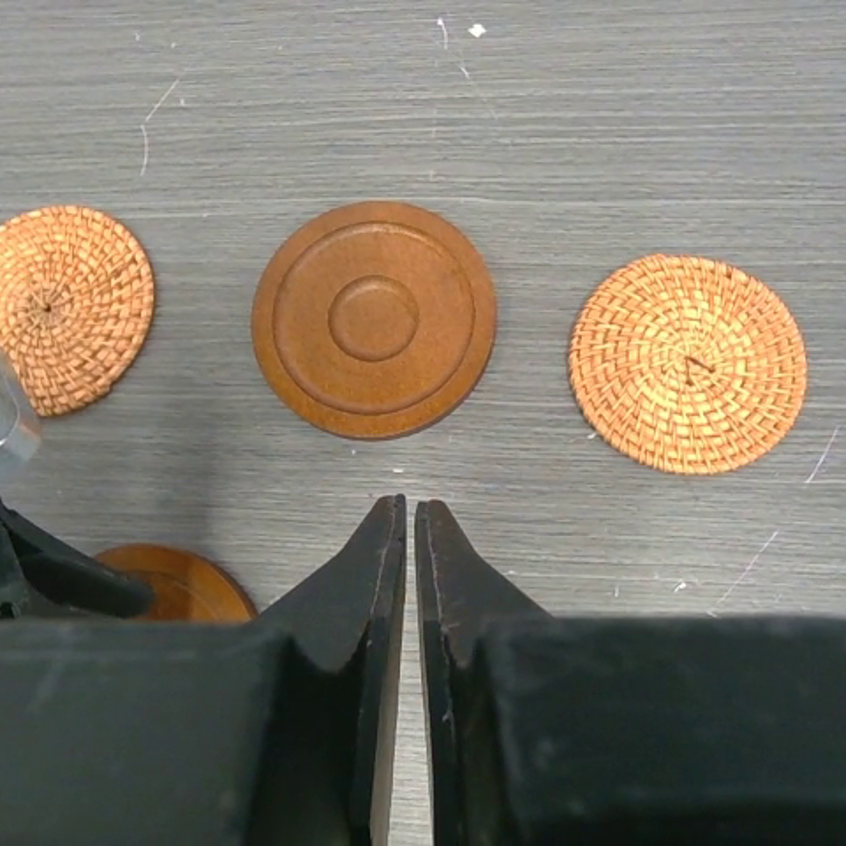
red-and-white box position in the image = No red-and-white box visible.
the coasters near (372, 318) real width (cm) = 11
